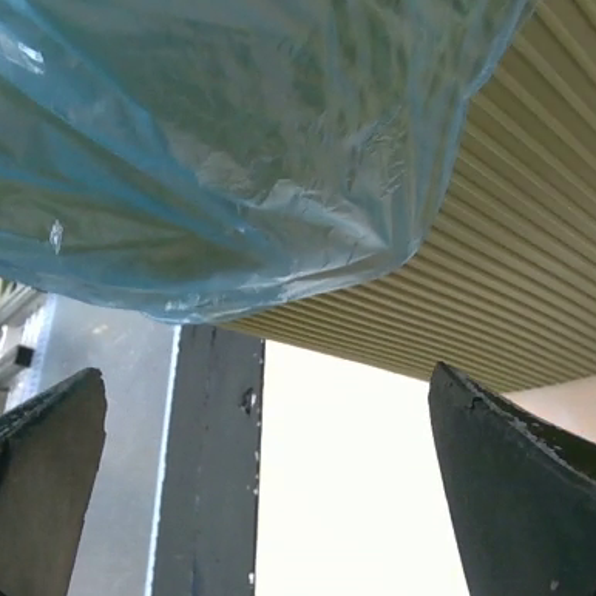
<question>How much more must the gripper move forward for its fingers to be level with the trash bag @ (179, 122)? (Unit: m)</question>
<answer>0.007 meters</answer>
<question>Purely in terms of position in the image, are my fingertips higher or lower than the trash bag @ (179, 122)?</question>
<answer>lower</answer>
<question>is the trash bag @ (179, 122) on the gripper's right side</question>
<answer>no</answer>
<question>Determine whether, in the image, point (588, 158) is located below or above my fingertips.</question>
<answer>above</answer>
